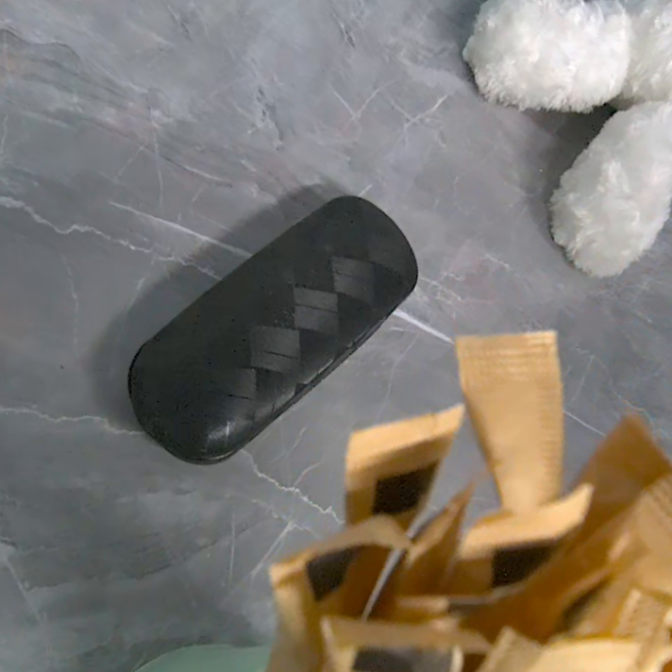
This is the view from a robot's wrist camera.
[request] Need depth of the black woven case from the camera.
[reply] about 0.263 m
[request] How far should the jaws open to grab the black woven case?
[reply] about 0.057 m
